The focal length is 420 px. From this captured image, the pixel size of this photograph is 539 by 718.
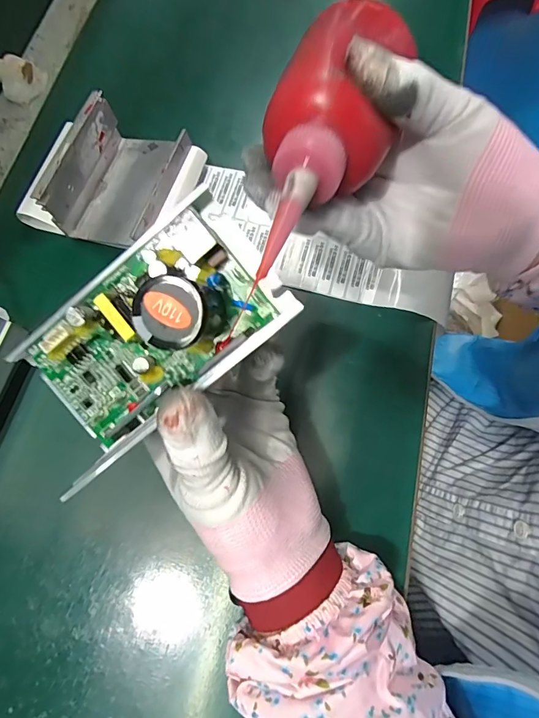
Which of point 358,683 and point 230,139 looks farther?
point 230,139

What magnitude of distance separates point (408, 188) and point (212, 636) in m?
0.293

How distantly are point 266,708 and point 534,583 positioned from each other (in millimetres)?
176

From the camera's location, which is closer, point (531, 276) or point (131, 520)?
point (531, 276)

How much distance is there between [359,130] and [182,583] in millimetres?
283

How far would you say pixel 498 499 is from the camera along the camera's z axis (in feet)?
0.989

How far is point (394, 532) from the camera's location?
10.89 inches

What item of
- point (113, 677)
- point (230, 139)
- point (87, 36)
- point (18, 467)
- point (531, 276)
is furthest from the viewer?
point (87, 36)

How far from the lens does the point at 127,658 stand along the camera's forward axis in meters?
0.263

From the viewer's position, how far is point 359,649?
0.638 ft

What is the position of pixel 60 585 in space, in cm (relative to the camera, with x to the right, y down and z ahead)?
(-13.9, 15.1, 27.7)

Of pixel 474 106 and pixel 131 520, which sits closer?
pixel 474 106

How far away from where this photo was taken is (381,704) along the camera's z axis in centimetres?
19.6

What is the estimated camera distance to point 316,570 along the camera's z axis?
21.6cm

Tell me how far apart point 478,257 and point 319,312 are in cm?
13.3

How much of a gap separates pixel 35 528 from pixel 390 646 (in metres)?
0.242

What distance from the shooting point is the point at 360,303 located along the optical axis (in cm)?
33.3

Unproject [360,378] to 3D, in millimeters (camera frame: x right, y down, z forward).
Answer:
(69, 15, 314)

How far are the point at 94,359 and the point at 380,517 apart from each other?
0.206 meters

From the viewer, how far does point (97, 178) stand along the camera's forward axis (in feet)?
1.235

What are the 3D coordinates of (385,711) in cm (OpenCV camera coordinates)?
(5.4, 16.4, 19.4)

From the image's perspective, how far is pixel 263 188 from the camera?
19.8 cm

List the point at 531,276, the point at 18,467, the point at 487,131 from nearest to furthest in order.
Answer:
1. the point at 487,131
2. the point at 531,276
3. the point at 18,467
